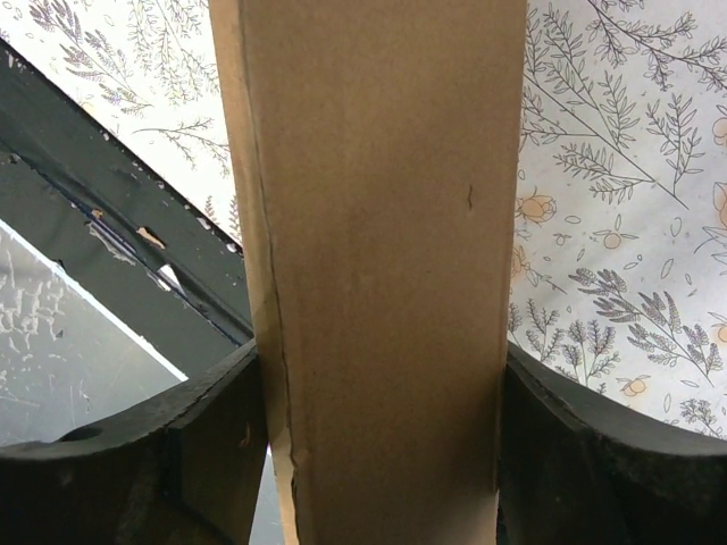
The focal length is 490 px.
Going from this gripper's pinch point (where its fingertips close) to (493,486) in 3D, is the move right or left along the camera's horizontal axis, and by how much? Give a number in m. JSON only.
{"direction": "right", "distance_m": 0.027}

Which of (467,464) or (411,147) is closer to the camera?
(411,147)

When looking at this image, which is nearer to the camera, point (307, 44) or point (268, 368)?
point (307, 44)

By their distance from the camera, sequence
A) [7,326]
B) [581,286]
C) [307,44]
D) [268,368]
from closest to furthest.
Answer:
[307,44] → [268,368] → [581,286] → [7,326]

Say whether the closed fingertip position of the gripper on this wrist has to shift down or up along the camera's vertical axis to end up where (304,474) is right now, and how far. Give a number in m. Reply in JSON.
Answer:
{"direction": "down", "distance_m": 0.029}

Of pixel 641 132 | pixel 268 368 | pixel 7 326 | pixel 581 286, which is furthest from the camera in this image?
pixel 7 326

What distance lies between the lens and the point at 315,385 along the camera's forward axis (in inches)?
4.50

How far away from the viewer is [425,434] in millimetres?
122

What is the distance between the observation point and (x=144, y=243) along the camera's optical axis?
364 mm

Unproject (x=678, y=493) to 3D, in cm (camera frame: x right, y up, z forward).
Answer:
(3.2, -2.2, 4.8)

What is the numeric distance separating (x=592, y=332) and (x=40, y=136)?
39.8 centimetres

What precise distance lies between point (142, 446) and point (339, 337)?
53 millimetres

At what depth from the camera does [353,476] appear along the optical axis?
0.401 ft

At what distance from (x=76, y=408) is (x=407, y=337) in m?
0.439

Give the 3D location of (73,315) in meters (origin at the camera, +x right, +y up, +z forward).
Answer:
(-0.236, -0.035, 0.406)

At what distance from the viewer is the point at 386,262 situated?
0.358 feet

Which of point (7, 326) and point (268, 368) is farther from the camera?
point (7, 326)

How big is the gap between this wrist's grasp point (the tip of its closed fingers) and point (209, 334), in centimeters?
25.7

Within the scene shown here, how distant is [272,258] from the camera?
10.6 centimetres

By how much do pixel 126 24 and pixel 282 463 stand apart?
0.303 meters

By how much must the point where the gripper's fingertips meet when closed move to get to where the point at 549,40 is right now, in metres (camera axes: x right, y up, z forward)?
(0.091, 0.140, 0.102)

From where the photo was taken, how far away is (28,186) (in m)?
0.370

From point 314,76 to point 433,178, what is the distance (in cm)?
3.2

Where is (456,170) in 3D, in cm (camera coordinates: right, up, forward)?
(2.0, 2.2, 10.6)

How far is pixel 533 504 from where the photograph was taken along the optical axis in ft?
0.296

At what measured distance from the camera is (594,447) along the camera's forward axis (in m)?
0.064

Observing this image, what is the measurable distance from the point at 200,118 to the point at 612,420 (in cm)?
30.7
